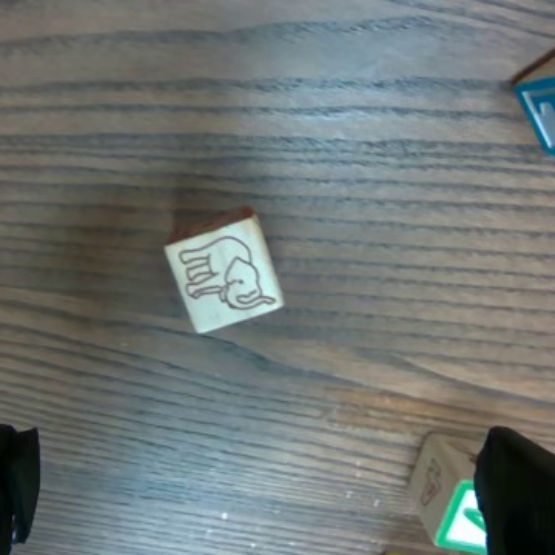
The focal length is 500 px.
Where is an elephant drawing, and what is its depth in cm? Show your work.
Pixel: (222, 272)
Endpoints: (185, 290), (254, 267)
Span in the image = √((254 − 185)² + (290 − 267)²) = 73 px
Actual span ≈ 2.2 cm
Depth = focal length × actual span / span in the image = 500 × 2.2 / 73 = 15.1 cm
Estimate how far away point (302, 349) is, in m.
0.19
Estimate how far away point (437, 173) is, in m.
0.18
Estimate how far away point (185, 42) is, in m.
0.17
